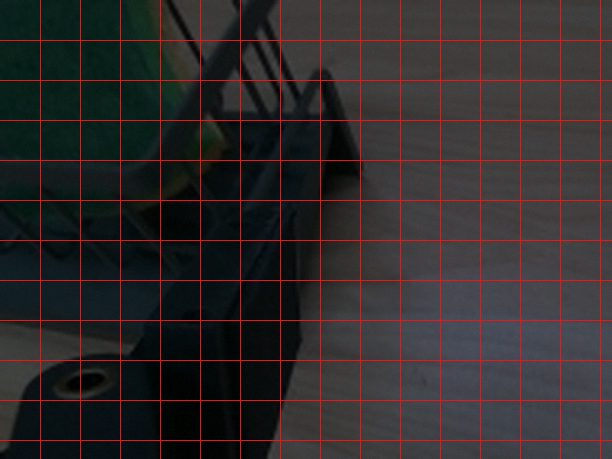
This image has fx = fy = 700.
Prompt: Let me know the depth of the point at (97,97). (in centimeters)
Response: 22.2

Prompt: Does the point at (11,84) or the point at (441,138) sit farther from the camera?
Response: point at (441,138)

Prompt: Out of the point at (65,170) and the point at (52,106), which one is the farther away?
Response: point at (52,106)

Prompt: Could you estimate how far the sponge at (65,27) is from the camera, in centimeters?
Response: 22.5

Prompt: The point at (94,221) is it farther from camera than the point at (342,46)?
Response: no

